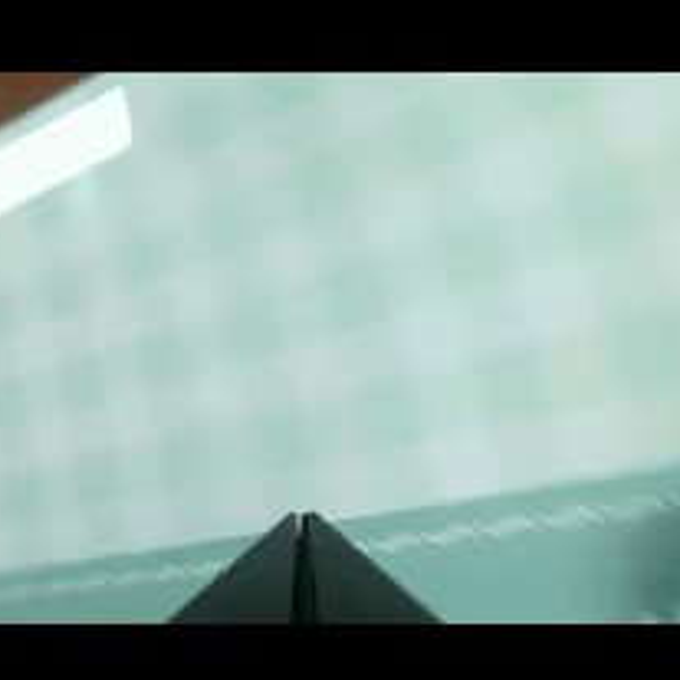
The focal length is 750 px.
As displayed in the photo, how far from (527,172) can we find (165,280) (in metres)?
0.263

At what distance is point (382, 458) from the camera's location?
18.89 inches

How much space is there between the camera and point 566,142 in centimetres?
46.1

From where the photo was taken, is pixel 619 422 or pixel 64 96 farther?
pixel 64 96

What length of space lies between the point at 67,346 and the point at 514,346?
0.342m

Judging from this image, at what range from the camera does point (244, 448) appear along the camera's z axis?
1.693 feet

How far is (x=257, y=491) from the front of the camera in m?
0.509

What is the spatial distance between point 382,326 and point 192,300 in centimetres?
14.7

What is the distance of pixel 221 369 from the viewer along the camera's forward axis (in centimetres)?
52.9

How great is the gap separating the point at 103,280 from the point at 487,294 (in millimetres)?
295

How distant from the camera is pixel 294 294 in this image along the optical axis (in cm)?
51.8

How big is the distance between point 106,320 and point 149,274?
0.051 m

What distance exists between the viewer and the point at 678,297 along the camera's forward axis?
1.403 feet

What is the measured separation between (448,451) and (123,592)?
26.6 cm

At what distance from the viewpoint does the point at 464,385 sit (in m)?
0.465

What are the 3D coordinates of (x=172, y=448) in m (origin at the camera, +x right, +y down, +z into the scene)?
(-0.121, 0.078, 0.536)

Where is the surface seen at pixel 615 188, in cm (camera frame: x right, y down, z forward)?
(15.7, -8.6, 44.8)

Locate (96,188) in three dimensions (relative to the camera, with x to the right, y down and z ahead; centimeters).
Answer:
(-19.1, -11.9, 59.0)

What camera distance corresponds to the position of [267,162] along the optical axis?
0.537 m
